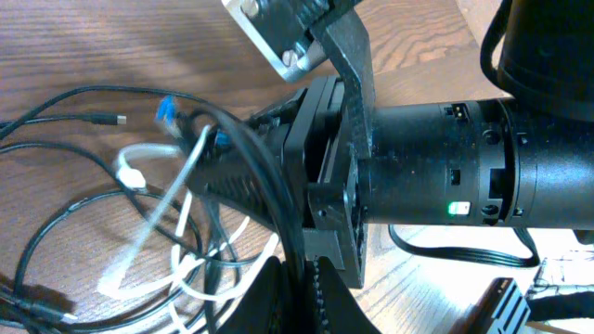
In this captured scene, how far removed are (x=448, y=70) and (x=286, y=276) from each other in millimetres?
639

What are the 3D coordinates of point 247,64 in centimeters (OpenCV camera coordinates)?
(-6.0, -11.9, 34.7)

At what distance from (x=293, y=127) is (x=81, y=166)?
0.652 feet

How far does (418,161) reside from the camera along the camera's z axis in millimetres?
118

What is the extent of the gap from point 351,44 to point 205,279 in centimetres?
23.1

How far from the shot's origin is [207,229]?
273 millimetres

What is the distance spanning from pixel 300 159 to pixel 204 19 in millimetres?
289

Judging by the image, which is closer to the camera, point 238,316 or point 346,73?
point 238,316

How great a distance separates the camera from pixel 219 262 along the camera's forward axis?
0.270 meters

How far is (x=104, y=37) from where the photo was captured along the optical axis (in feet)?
0.891

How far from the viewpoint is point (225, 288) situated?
10.57 inches

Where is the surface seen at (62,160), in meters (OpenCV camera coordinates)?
(-0.183, -0.006, 0.230)

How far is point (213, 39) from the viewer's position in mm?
332

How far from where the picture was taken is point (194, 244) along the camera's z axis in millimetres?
264

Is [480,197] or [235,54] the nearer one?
[480,197]

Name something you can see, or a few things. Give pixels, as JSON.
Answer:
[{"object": "black cable", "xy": [277, 213]}]

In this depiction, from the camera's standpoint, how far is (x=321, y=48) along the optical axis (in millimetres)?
99

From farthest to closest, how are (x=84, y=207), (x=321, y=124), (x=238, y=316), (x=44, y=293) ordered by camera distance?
(x=84, y=207)
(x=44, y=293)
(x=321, y=124)
(x=238, y=316)
